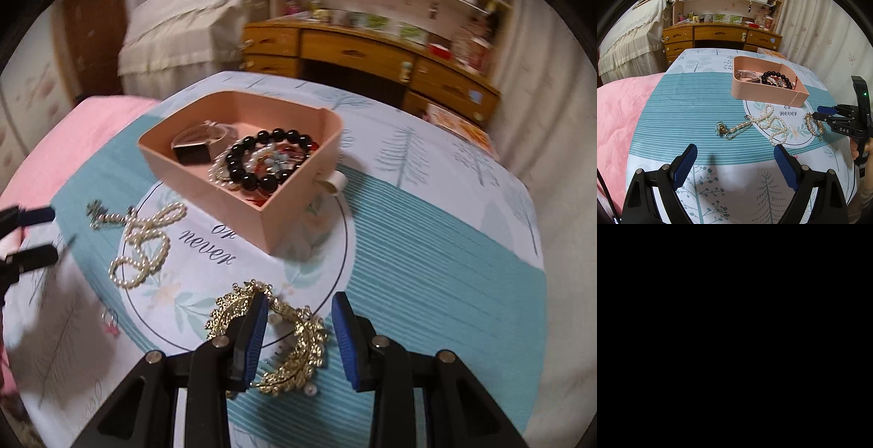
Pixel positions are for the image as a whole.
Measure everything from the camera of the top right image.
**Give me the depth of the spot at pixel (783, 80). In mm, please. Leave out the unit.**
273

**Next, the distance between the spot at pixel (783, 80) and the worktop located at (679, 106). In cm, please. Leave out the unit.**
28

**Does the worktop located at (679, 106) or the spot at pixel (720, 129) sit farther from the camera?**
worktop located at (679, 106)

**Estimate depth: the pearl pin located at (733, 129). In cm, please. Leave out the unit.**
17

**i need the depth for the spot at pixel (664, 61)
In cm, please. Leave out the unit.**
91

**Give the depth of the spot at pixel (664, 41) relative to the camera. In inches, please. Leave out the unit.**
27

